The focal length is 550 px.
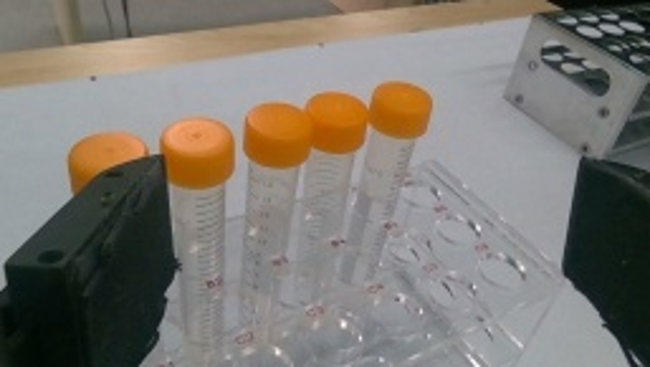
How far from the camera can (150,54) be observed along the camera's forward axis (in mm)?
491

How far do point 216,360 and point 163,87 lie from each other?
0.967 feet

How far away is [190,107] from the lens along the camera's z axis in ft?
1.28

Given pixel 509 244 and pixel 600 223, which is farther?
pixel 509 244

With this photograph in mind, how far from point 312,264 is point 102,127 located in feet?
0.75

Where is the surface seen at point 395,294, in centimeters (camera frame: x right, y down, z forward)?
(2.4, 3.8, 18.8)

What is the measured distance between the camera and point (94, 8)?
5.170 ft

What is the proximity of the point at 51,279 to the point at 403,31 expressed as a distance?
58.0 cm

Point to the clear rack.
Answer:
[436,335]

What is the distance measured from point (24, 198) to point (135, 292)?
26.0 centimetres

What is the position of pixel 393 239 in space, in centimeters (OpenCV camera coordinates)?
(2.6, 2.1, 20.8)

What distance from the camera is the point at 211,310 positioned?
17.1 centimetres

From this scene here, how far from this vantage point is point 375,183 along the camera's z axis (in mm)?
205

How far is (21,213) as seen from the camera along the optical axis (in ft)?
0.95

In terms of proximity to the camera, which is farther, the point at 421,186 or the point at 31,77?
the point at 31,77

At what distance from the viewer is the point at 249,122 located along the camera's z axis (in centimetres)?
16.5

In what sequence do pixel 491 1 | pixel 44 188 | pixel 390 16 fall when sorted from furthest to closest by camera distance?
1. pixel 491 1
2. pixel 390 16
3. pixel 44 188

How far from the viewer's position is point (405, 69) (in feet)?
1.58
